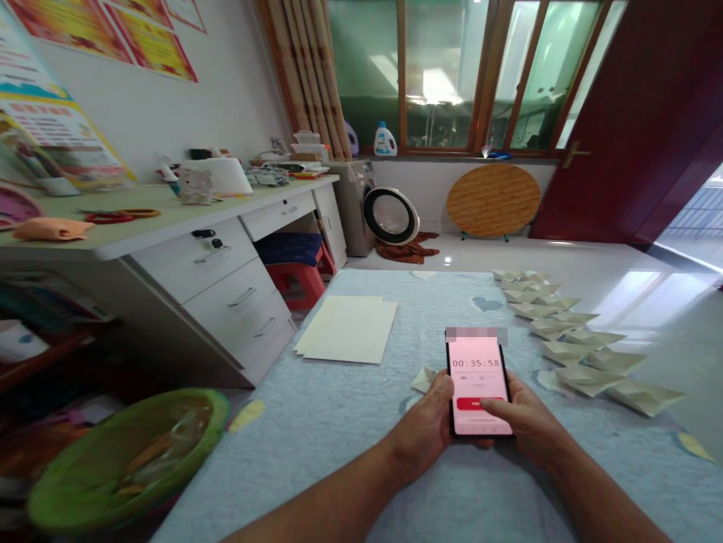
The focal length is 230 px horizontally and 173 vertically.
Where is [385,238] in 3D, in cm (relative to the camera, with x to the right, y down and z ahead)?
(17.5, -32.0, 170.6)

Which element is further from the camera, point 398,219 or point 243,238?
point 398,219

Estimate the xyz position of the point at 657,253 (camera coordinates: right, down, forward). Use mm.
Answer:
(3515, -285, 2048)

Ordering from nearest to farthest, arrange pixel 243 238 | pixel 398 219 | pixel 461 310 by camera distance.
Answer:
pixel 461 310, pixel 243 238, pixel 398 219

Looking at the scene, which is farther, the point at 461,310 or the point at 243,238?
the point at 243,238

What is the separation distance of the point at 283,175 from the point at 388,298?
2.718ft

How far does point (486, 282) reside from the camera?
23.21 inches

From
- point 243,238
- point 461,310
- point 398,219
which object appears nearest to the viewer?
point 461,310

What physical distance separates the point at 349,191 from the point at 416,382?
1529 millimetres

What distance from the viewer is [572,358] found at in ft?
1.087

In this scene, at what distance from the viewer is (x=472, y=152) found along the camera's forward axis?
5.953 ft

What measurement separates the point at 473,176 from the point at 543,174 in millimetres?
608

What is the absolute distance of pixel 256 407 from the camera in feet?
1.240

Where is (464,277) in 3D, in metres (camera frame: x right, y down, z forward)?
(0.292, 0.023, 0.625)

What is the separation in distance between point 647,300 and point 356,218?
472.2cm

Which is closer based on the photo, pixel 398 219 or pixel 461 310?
pixel 461 310

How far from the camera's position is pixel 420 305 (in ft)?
1.767

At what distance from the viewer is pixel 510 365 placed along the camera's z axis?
358 millimetres

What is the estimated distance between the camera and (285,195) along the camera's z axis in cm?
100.0

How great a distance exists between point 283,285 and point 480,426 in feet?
5.218

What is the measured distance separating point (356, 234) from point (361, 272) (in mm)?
1181

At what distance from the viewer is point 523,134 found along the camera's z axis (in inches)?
70.32

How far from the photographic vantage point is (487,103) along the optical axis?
156.2 cm
